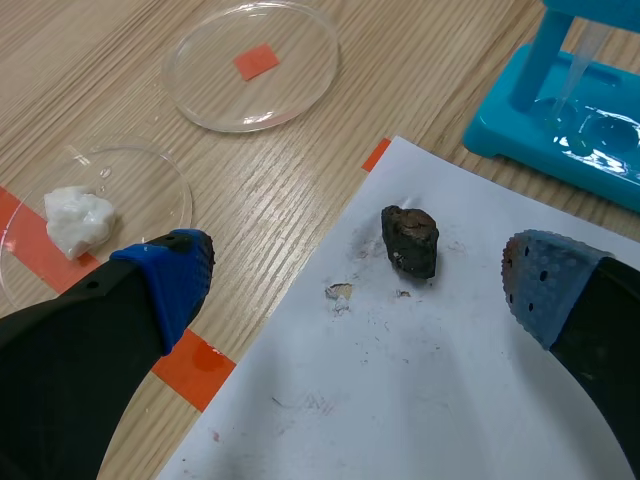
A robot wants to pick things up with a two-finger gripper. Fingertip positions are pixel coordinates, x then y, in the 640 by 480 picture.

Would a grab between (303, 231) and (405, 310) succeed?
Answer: No

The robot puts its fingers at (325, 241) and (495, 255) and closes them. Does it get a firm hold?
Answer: Yes

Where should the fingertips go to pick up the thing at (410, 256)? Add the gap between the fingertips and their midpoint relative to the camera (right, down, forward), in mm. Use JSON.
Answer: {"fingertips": [[350, 239], [466, 257]], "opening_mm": 43, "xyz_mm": [31, 0, 148]}

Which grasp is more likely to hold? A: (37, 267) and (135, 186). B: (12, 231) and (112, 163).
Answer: A

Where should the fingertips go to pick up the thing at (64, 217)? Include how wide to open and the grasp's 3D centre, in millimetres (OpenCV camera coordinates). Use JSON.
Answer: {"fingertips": [[40, 269], [123, 180]], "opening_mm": 52, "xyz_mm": [-107, -11, 174]}

